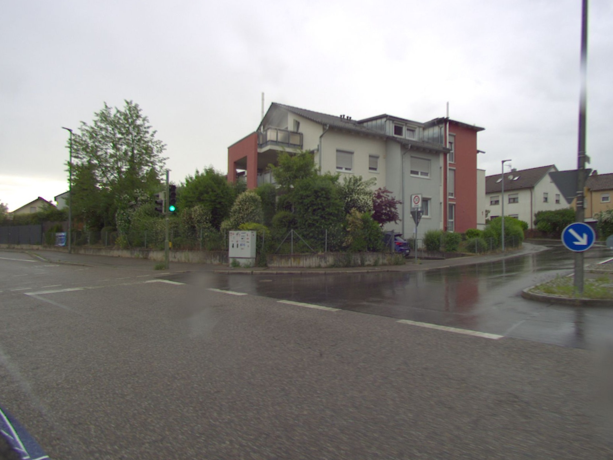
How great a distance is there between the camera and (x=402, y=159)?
26453 millimetres

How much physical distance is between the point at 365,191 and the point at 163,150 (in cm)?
1734

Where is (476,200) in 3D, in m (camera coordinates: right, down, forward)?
(14.46, -2.42, 32.82)

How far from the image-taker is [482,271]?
927 inches

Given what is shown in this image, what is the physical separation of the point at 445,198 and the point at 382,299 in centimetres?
1633

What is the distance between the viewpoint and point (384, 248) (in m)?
17.6

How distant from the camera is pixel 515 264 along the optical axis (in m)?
28.6

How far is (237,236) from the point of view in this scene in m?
16.4

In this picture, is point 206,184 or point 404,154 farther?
point 404,154

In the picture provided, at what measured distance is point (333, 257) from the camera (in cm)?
1638

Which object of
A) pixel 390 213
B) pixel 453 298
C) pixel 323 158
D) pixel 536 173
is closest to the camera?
pixel 390 213

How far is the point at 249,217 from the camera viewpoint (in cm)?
1755

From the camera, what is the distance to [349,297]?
16826mm

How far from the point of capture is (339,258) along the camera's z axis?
16450 mm

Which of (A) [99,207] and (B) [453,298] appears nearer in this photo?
(A) [99,207]

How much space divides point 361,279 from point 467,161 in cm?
2055

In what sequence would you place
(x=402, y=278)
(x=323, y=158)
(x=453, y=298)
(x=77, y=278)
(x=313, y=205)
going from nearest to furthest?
(x=77, y=278)
(x=313, y=205)
(x=402, y=278)
(x=323, y=158)
(x=453, y=298)

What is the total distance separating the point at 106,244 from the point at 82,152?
6.66 m

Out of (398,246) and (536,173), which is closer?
(398,246)

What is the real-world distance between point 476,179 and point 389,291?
19654mm

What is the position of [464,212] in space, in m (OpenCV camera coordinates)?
(13.12, -1.41, 31.97)

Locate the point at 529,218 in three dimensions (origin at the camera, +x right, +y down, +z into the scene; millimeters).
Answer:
(29913, -1532, 51397)

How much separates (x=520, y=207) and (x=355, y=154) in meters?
37.0
